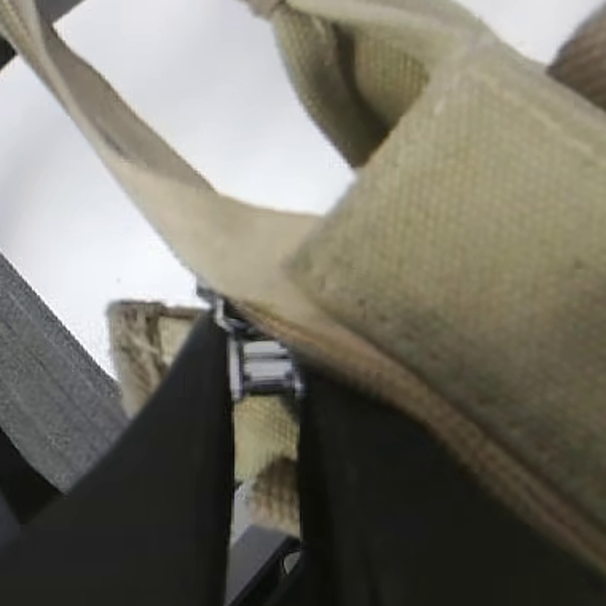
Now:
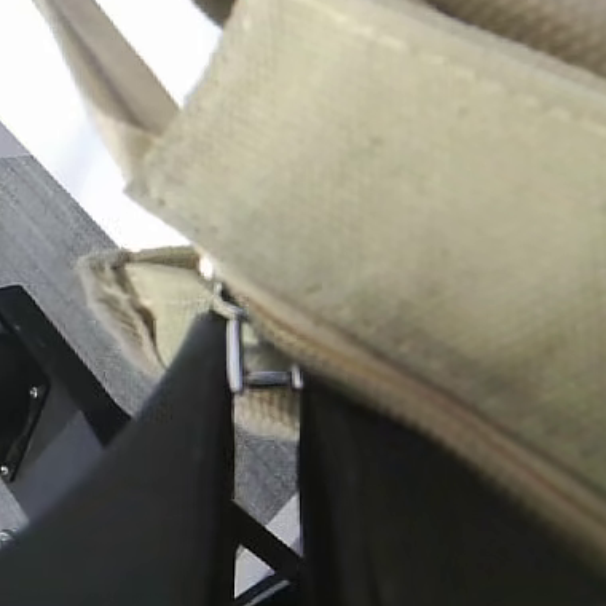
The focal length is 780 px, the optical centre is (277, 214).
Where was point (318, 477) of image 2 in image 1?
on the gripper
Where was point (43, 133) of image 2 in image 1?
out of view
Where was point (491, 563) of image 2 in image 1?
on the gripper
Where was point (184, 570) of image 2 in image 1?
on the gripper
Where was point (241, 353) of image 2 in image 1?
moved
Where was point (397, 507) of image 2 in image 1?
on the gripper
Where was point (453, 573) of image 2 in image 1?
on the gripper
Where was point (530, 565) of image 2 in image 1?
on the gripper
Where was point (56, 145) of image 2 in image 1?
out of view
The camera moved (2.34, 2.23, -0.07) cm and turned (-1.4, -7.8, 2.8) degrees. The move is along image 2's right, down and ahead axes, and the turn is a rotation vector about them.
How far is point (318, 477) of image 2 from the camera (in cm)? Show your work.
In image 1: it moves with the camera, so can't triangulate
Depth by eye ≈ 8.5 cm
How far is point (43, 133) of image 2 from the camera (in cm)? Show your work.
In image 1: out of view, so can't triangulate
Depth by eye ≈ 48.5 cm
